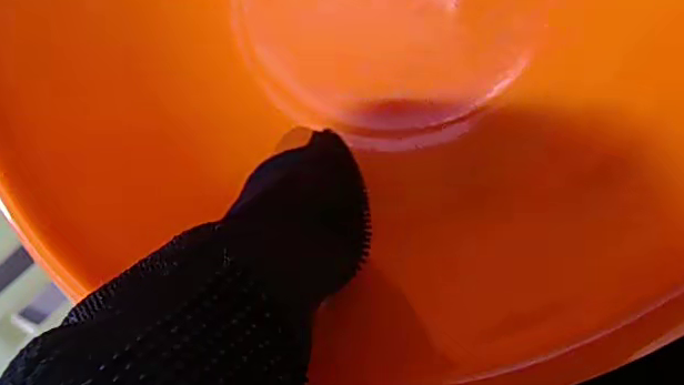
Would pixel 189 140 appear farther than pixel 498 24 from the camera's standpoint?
Yes

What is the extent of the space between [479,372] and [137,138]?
0.104 m

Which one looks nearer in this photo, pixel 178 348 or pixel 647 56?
pixel 178 348

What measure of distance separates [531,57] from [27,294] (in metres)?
0.174

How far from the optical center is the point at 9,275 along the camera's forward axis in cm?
20.7

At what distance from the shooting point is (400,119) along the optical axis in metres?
0.144

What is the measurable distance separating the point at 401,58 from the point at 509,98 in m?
0.027

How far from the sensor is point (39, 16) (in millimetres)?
153

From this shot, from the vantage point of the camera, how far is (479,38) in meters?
0.135

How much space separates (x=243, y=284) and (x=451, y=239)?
0.178 ft

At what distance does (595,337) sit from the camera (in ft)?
0.290

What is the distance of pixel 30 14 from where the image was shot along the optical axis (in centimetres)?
15.2

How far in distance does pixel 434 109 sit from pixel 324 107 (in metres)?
0.028

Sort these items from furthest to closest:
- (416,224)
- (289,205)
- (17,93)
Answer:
(17,93) → (416,224) → (289,205)

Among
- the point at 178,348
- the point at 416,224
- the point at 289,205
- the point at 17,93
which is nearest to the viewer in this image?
the point at 178,348

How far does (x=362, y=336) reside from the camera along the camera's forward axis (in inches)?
4.37

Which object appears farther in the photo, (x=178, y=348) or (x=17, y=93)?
(x=17, y=93)

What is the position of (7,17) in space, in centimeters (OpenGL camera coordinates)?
(-8.0, 4.2, -15.0)

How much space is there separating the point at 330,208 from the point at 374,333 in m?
0.025

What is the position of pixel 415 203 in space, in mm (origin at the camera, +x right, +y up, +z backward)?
(16, -3, -130)

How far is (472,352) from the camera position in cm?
10.0

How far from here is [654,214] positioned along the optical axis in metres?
0.098

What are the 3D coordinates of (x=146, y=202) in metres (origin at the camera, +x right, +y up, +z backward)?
(-0.048, -0.003, -0.149)
